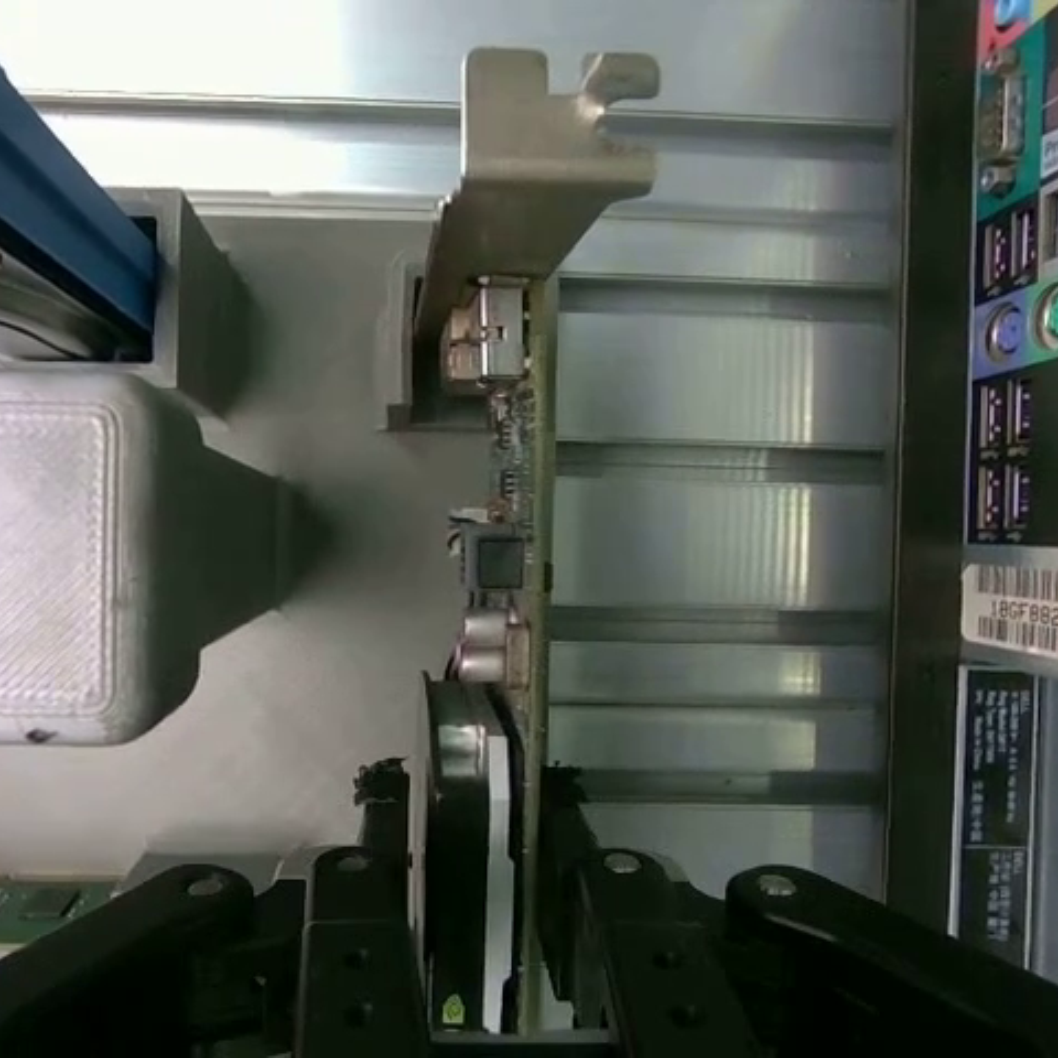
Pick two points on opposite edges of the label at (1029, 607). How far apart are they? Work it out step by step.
Actual size ≈ 1.7 cm
Endpoints: (1025, 653), (1033, 570)
Size in pixels = sqrt((1033 - 1025)^2 + (653 - 570)^2) = 83 px
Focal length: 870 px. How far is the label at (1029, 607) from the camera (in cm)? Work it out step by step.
Depth = focal length * actual size / size in pixels = 870 * 1.7 / 83 = 17.8 cm
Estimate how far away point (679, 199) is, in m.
0.210
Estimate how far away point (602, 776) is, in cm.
21.3
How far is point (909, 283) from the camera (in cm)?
19.4
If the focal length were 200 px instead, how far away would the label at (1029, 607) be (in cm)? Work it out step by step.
Depth = focal length * actual size / size in pixels = 200 * 1.7 / 83 = 4.1 cm
